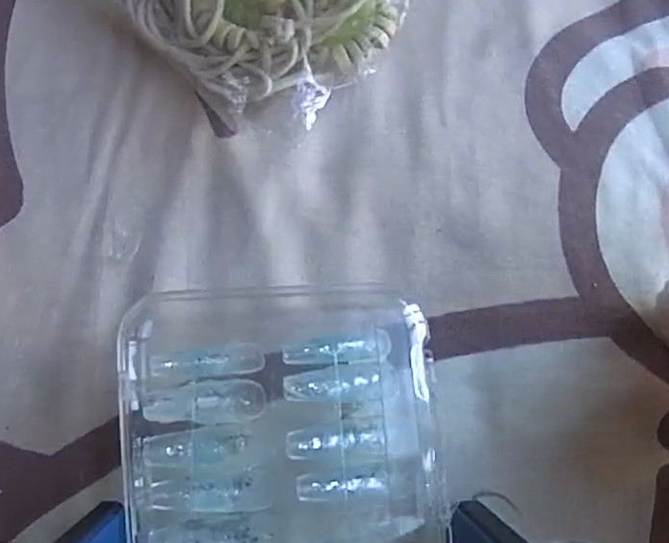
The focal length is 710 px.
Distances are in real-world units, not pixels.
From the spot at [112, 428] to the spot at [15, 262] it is 5 centimeters.
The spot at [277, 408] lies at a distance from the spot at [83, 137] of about 10 centimeters.
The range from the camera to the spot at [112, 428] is 16 centimeters.
